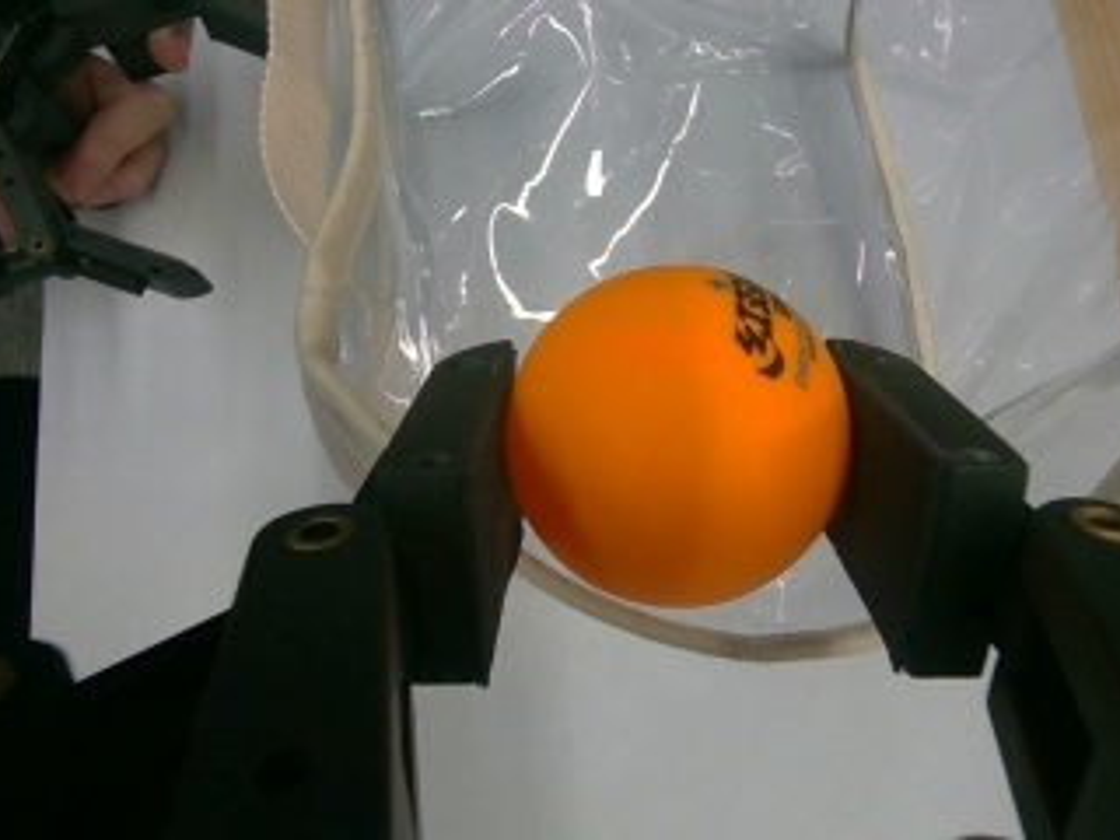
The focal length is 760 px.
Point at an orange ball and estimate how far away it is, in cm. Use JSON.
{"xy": [673, 442], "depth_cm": 8.3}
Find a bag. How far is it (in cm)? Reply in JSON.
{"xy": [1034, 197], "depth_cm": 36.0}
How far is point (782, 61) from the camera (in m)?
0.374
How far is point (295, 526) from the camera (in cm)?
7.4
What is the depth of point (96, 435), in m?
0.330
